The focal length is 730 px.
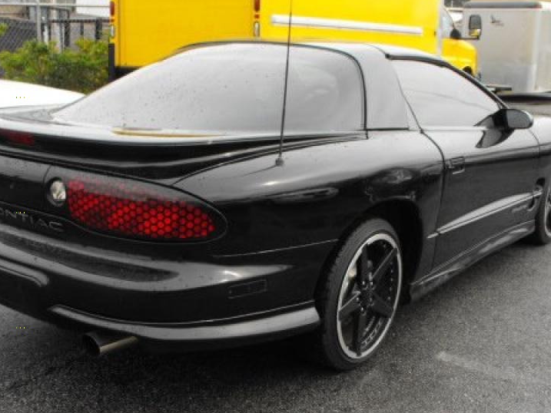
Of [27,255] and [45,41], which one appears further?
[45,41]

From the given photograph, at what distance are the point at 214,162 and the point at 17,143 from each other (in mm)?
869

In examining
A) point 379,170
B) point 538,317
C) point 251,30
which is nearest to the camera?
point 379,170

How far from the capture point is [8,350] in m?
3.37

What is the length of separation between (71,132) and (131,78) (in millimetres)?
1135

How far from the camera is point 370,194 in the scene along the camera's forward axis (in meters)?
3.09

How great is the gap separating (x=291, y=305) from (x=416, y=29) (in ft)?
28.4

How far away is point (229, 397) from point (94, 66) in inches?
359

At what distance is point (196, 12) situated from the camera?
850cm

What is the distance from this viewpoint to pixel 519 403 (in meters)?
3.06

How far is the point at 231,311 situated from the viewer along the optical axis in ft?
8.58

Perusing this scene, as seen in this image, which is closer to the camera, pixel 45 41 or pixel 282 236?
pixel 282 236

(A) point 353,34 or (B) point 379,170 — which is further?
(A) point 353,34

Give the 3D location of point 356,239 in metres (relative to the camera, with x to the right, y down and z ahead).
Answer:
(0.33, 0.14, 3.05)

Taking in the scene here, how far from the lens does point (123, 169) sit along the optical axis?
2.58m

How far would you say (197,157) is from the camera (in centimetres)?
260

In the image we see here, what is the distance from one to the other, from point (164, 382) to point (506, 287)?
7.87 feet

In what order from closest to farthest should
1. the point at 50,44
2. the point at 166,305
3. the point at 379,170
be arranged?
1. the point at 166,305
2. the point at 379,170
3. the point at 50,44

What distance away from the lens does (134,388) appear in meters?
3.05

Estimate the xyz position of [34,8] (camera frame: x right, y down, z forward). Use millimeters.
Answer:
(-4413, -3641, 13509)

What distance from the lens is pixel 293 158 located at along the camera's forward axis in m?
2.84

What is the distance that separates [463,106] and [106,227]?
247cm

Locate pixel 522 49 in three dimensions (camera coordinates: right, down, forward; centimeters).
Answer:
(593, -376, 1794)
